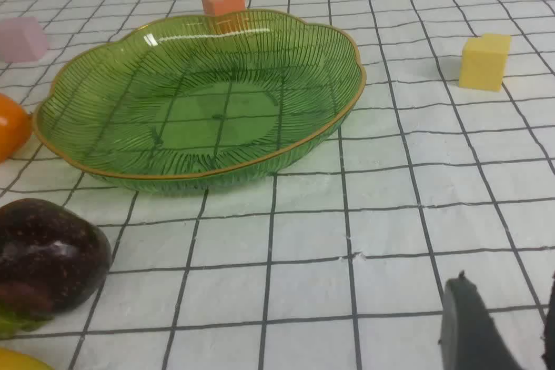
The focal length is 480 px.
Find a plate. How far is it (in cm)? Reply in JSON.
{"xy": [200, 99], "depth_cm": 42.1}
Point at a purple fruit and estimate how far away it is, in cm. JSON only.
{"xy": [40, 258], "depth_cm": 23.2}
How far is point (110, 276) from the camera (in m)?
0.279
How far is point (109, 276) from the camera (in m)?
0.279
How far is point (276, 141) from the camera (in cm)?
36.6
